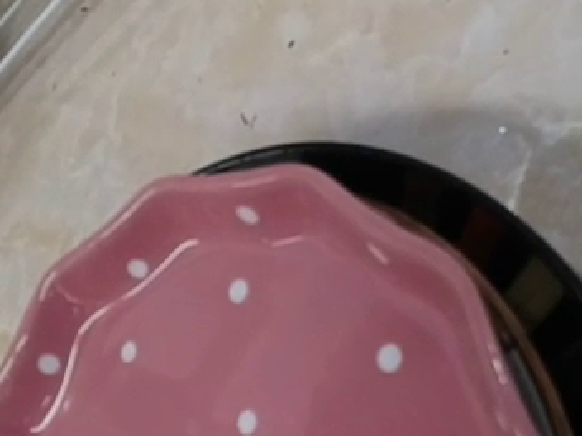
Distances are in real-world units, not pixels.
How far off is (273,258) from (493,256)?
56 mm

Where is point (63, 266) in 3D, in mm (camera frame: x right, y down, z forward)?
(-68, 15, 247)

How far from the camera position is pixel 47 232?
1.184ft

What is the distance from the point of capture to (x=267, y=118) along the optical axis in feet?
0.985

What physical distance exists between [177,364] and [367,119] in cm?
10.2

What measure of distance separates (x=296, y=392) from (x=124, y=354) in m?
0.065

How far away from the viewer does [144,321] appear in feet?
0.785

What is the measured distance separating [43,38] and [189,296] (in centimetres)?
22.9

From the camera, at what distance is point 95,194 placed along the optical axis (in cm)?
34.8

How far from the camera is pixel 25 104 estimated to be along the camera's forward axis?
0.399 meters

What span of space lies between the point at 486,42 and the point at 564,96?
1.32 inches

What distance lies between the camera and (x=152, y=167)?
33.0 centimetres

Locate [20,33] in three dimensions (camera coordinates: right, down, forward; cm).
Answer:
(-14.1, -9.6, 42.2)

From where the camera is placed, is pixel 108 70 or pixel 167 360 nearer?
pixel 167 360

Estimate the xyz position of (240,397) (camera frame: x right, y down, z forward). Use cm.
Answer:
(-1.3, 4.5, 21.0)

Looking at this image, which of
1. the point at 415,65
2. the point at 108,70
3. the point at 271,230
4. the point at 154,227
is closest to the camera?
the point at 271,230

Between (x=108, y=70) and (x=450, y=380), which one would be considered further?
(x=108, y=70)

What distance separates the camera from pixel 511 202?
0.235 meters

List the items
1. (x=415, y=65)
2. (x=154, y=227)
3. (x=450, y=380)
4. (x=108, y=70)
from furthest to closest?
1. (x=108, y=70)
2. (x=415, y=65)
3. (x=154, y=227)
4. (x=450, y=380)

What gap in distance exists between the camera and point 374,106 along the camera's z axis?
0.895ft

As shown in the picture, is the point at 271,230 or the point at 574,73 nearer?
the point at 271,230

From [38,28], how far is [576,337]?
12.69 inches

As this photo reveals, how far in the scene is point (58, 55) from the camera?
0.394m
